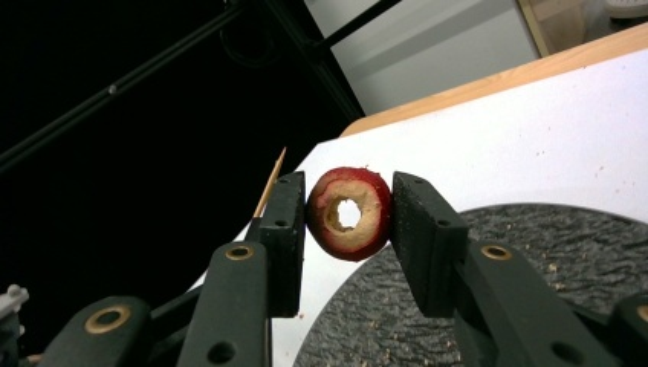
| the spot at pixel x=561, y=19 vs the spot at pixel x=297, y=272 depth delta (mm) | 1294 |
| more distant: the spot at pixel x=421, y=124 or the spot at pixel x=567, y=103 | spot at pixel x=421, y=124 |
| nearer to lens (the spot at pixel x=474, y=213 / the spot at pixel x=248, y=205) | spot at pixel x=474, y=213 |
